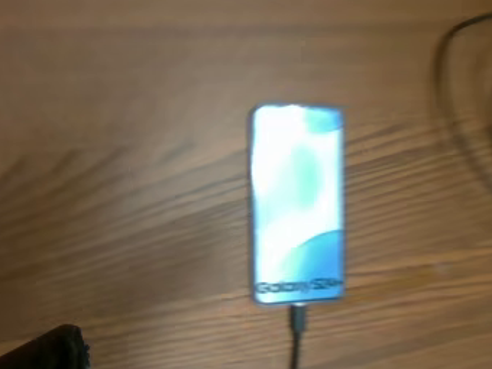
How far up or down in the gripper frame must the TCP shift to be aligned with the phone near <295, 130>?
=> Down by 5.6 cm.
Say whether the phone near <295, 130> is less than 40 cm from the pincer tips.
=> Yes.
